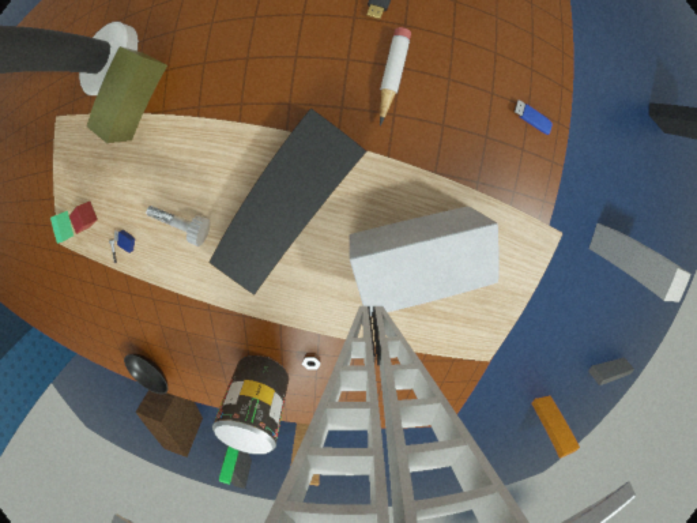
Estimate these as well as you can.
Question: Is the nut at [311, 362] nearer the camera than the bolt at [193, 228], or is it the reverse?
Answer: The bolt.

Question: Tell me the distance from the viewpoint to the box at [425, 258].
Answer: Approximately 7.6 in.

Question: How far does the camera sit from the block at [285, 199]?
Answer: Approximately 8.0 in.

